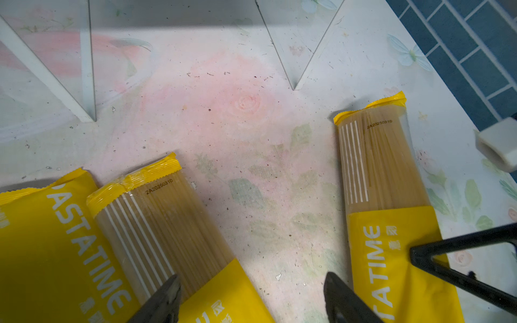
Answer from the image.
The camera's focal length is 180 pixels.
Is the outer yellow pack near (63, 281) to the gripper's left or to its right? -> That's left.
Robot, how far forward along the gripper's axis is the outer yellow pack near (63, 281) from your fingertips? -> Something like 0.037 m.
In camera terms, does the TCP go up or down to point at the outer yellow pack near (63, 281)? -> Down, in the image.
